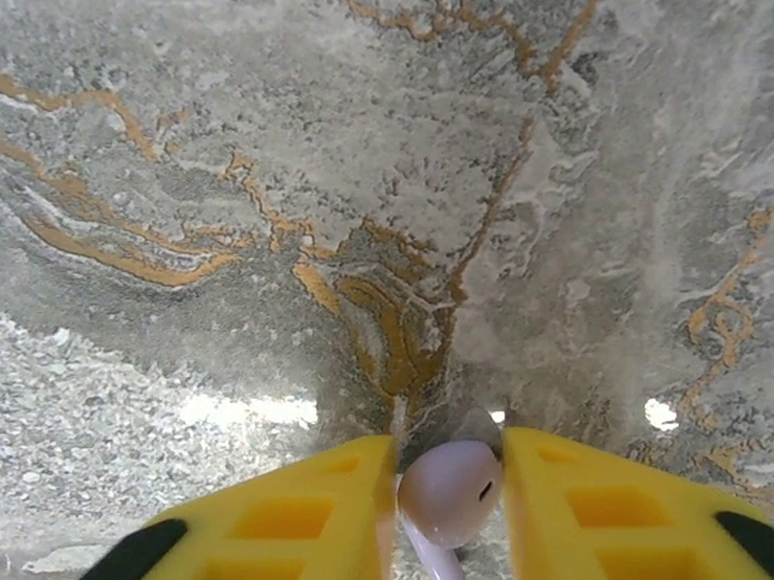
Euclidean distance to the pale lilac earbud at (442, 495) from fingertips = 0.7 centimetres.
